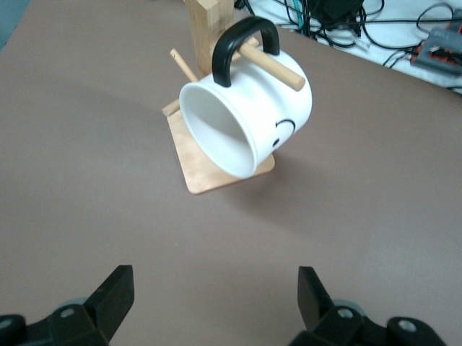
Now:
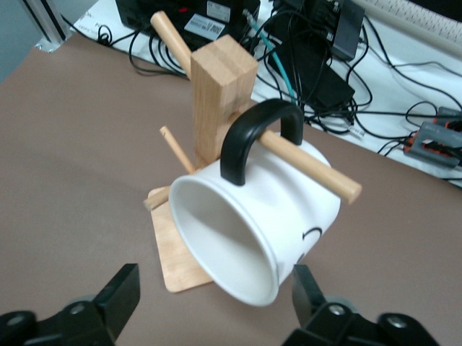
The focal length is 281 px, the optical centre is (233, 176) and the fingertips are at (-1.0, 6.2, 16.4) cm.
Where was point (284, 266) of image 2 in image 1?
[261, 147]
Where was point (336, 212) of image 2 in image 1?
[308, 110]
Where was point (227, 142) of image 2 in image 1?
[215, 54]
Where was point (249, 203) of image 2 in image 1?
[234, 100]
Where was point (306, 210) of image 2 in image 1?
[279, 105]
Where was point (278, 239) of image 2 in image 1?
[255, 125]
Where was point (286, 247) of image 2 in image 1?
[262, 132]
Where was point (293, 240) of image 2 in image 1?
[268, 127]
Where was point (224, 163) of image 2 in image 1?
[214, 71]
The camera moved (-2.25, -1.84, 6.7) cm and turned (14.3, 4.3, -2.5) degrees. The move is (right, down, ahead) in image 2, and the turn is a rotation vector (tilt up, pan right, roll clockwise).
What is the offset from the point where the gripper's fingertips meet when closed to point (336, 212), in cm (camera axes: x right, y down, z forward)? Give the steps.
Match in image 1: (308, 110)
Lens distortion: small
Without the rotation = (308, 110) rotated by (-14.3, -4.3, 2.5) degrees = (285, 185)
Disparity in x = 285 - 336 = -51 px
Pixels from centre = 285 - 233 = 52 px
Depth = (focal length * move right - pixels from centre * move ahead) / disparity = (281 * (-2.25) - 52 * 6.7) / (-51) = (-632.25 - 348.4) / (-51) = -980.65 / (-51) = 19.2 cm
Right of the camera = (x - centre x) * depth / focal length = (336 - 233) * 19.2 / 281 = 7.0 cm
Down from the camera = (y - centre y) * depth / focal length = (212 - 176) * 19.2 / 281 = 2.5 cm
Offset = (right, down, depth) - fingertips = (7.0, 2.5, 19.2) - (-1.0, 6.2, 16.4) = (8.0, -3.7, 2.8) cm
Between the fingers? no
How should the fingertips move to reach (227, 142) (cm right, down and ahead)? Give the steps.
Match in image 1: (215, 54)
Lens distortion: small
Without the rotation = (215, 54) rotated by (-14.3, -4.3, 2.5) degrees = (199, 129)
Disparity in x = 199 - 227 = -28 px
Pixels from centre = 199 - 233 = -34 px
Depth = (focal length * move right - pixels from centre * move ahead) / disparity = (281 * (-2.25) - (-34) * 6.7) / (-28) = (-632.25 - (-227.8)) / (-28) = -404.45 / (-28) = 14.4 cm
Right of the camera = (x - centre x) * depth / focal length = (227 - 233) * 14.4 / 281 = -0.3 cm
Down from the camera = (y - centre y) * depth / focal length = (142 - 176) * 14.4 / 281 = -1.7 cm
Offset = (right, down, depth) - fingertips = (-0.3, -1.7, 14.4) - (-1.0, 6.2, 16.4) = (0.7, -7.9, -2.0) cm
Between the fingers? no
